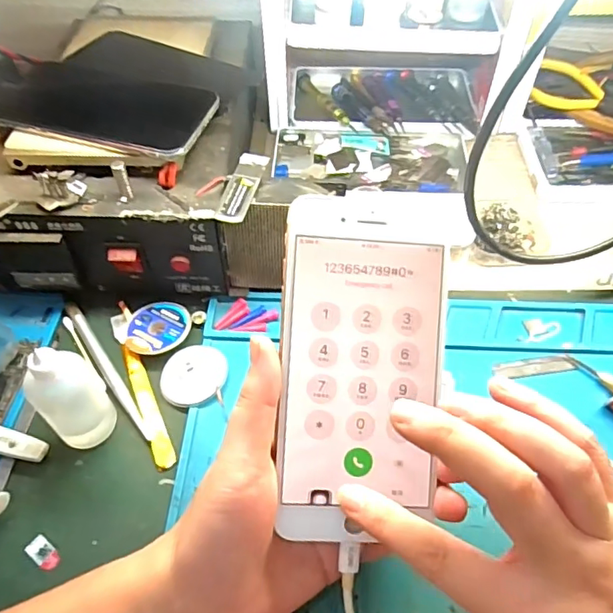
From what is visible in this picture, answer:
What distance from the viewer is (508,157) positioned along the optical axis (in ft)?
1.651

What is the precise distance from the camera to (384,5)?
45.1cm

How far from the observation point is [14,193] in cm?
33.1

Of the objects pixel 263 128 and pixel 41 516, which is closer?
pixel 41 516

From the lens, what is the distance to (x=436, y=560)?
208 millimetres

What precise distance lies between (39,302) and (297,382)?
9.65 inches

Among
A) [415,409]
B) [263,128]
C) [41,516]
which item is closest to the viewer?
[415,409]

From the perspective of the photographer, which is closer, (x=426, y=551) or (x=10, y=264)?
(x=426, y=551)

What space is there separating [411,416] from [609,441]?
18.8 centimetres

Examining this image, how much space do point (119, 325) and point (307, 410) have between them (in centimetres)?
19.0

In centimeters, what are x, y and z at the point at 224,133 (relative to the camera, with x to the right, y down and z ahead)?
(-5.9, -12.3, 37.5)

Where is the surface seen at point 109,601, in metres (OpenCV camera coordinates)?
(-0.084, 0.127, 0.226)

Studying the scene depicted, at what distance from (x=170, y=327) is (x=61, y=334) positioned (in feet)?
0.268

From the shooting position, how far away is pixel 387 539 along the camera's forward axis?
0.721 ft

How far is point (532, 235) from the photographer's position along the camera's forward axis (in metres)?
0.433

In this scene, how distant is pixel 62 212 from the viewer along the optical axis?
325mm

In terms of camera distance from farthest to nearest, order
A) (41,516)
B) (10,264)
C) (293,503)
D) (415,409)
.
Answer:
(10,264), (41,516), (293,503), (415,409)

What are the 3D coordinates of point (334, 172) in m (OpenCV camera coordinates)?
(0.025, -0.121, 0.475)

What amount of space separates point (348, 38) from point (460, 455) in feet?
1.290

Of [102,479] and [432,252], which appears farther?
[102,479]

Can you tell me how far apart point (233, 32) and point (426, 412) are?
1.234 ft

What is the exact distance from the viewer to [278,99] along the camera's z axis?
19.09 inches

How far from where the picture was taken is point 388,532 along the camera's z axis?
22.0 centimetres
